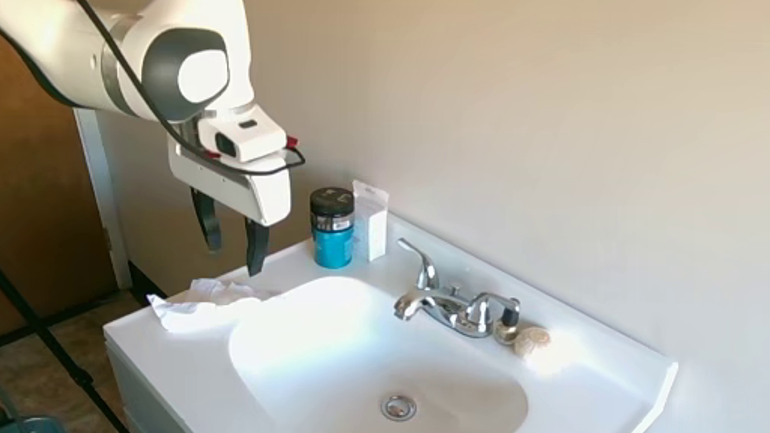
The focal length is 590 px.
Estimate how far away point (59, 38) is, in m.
0.547
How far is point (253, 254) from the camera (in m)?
0.739
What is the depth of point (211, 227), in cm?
79.1
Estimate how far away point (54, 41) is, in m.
0.547
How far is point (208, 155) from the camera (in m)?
0.678
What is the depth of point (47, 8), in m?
0.534
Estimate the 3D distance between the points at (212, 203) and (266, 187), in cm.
15.7
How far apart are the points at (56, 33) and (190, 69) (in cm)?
12.9
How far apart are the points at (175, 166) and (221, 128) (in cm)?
15.6
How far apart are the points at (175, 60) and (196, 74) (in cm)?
2.6
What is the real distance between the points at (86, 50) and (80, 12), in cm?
5.0
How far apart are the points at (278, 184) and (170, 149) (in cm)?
18.5
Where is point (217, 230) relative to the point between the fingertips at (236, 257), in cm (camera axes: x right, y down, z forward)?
-2.8, -3.7, 0.8
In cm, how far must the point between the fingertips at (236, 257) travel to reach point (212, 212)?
6.7
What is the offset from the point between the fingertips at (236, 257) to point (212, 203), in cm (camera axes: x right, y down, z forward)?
-2.8, -7.0, -1.6
